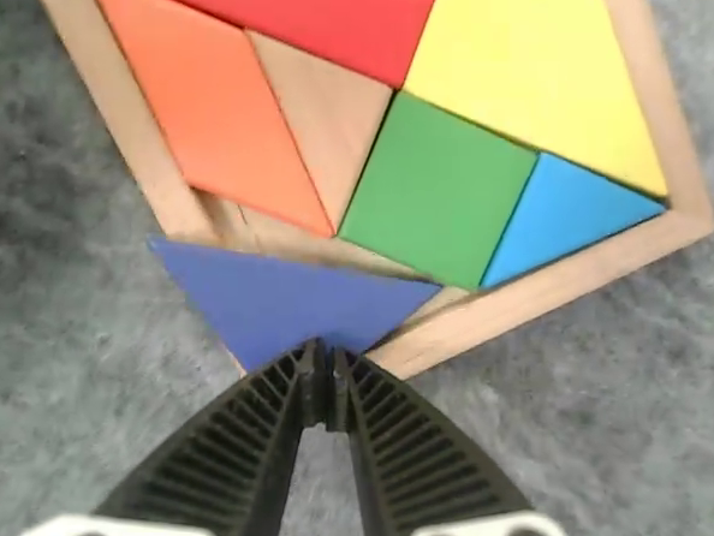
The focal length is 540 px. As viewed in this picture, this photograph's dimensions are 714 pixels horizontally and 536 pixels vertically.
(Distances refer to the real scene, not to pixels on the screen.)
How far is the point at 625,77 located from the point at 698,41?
2.6 centimetres

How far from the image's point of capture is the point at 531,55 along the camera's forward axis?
0.121m

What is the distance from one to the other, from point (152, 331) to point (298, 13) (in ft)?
0.264

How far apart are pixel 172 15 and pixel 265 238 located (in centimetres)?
5.1

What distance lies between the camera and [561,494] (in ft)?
0.479

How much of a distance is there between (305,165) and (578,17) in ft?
0.226

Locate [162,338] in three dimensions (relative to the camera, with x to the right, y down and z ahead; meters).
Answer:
(-0.047, 0.017, 0.133)

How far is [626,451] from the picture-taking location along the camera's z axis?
0.477ft

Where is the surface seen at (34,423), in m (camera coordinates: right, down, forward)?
(-0.079, 0.038, 0.134)

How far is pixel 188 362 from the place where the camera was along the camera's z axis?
5.28 inches

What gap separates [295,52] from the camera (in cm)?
11.8

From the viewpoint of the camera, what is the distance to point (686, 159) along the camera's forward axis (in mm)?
128

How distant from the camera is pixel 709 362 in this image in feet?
0.469

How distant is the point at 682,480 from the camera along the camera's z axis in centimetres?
14.8

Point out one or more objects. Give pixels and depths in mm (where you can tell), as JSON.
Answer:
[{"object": "square wooden tray", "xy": [560, 275], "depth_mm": 129}, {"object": "dark blue wooden triangle", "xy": [290, 299]}]
